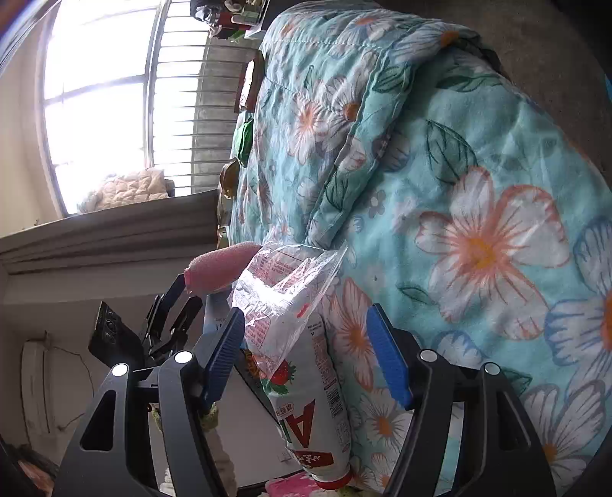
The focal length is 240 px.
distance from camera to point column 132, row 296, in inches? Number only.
45.3
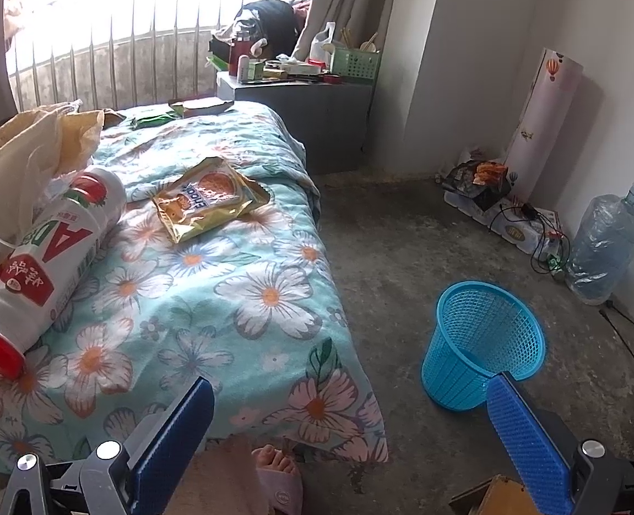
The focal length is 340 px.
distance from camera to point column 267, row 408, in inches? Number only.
7.7
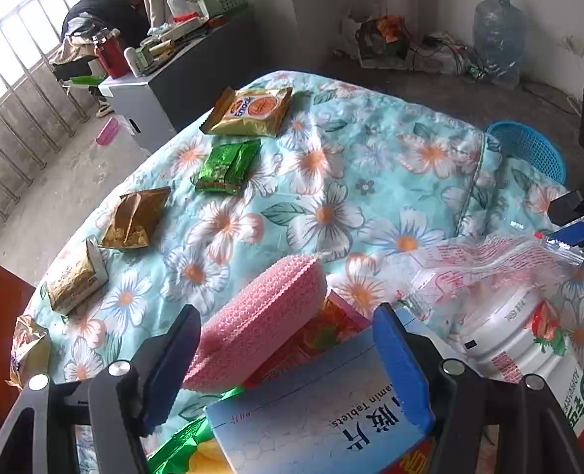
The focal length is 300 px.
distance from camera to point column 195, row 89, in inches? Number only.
34.7
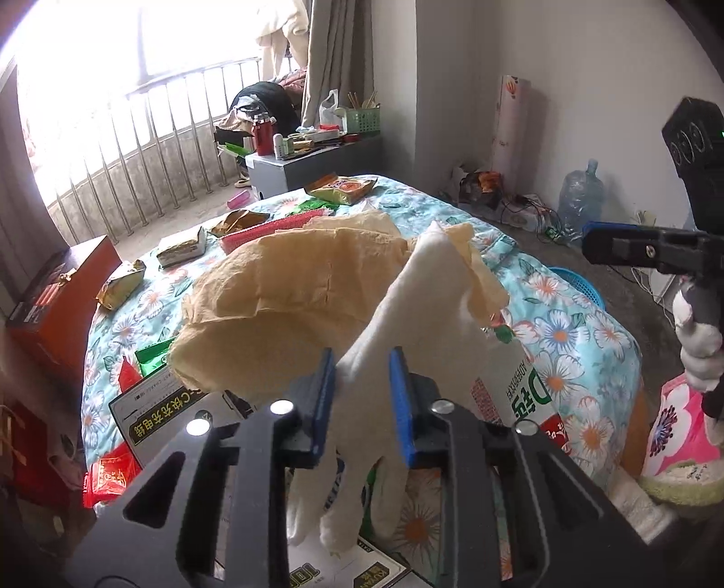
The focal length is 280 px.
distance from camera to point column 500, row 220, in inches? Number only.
52.5
